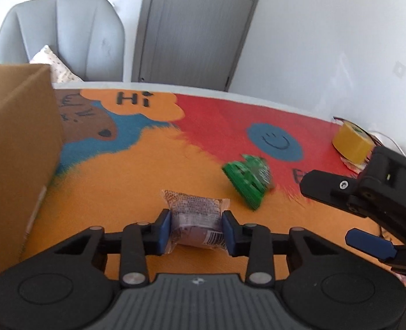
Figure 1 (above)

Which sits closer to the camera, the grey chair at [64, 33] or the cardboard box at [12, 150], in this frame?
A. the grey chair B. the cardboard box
B
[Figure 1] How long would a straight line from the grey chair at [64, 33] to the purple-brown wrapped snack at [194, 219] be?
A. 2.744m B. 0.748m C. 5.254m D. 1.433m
B
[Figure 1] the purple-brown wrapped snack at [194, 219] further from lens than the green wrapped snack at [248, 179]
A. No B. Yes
A
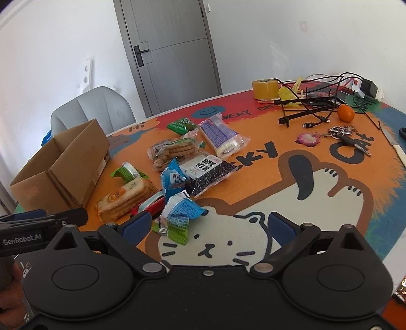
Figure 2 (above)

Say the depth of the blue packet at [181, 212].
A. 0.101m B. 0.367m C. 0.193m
C
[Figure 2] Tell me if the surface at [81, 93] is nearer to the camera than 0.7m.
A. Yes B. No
B
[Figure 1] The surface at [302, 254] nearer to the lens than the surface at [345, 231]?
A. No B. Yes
B
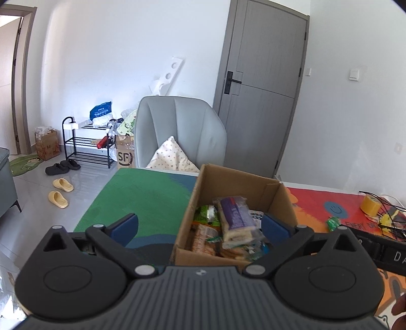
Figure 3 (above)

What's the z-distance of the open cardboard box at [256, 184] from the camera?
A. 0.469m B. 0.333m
B
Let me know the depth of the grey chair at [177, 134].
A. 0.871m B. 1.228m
A
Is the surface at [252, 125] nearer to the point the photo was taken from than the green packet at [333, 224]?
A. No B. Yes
A
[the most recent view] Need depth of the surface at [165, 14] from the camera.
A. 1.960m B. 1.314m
B
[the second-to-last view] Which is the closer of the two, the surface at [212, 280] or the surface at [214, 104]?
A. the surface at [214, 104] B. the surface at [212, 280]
B
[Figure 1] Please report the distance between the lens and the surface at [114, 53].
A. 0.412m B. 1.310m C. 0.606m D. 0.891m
C
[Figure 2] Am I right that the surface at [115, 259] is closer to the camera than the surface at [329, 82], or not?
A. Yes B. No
A
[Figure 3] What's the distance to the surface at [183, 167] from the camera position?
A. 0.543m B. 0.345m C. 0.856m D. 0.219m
C
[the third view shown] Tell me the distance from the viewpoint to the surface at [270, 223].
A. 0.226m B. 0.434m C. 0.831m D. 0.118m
D
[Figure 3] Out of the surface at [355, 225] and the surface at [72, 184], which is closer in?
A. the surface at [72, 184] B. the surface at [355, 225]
B
